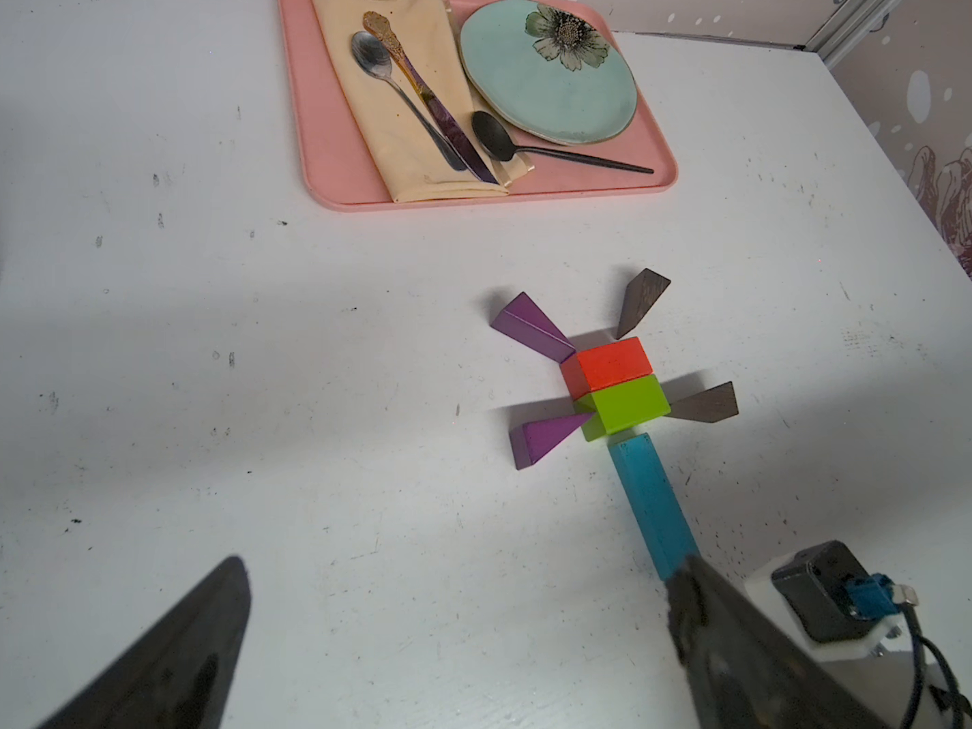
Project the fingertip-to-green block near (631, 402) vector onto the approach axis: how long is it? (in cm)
About 21.5 centimetres

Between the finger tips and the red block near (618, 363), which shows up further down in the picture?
The finger tips

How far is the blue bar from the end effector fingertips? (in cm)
About 28.5 centimetres

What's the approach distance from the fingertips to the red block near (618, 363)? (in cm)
About 23.6 centimetres

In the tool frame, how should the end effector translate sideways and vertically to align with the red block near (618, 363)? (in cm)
Right: 12.2 centimetres / down: 10.1 centimetres

